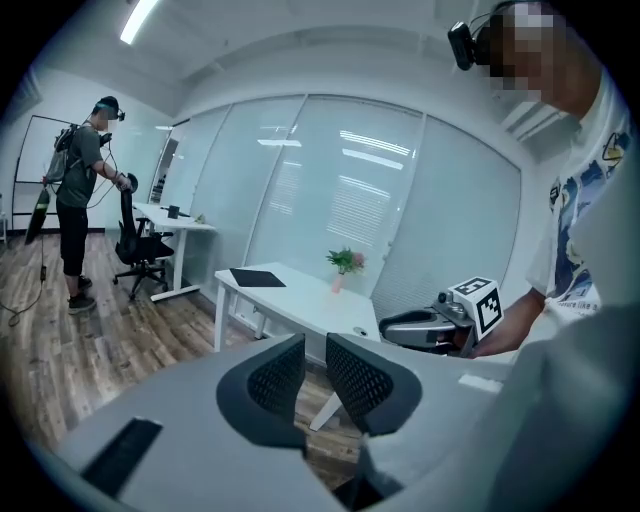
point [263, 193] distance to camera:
127 centimeters
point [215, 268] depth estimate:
149 centimeters
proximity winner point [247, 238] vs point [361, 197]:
point [361, 197]
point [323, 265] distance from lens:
119 centimeters
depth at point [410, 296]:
103 centimeters
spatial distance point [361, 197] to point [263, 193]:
86 centimeters
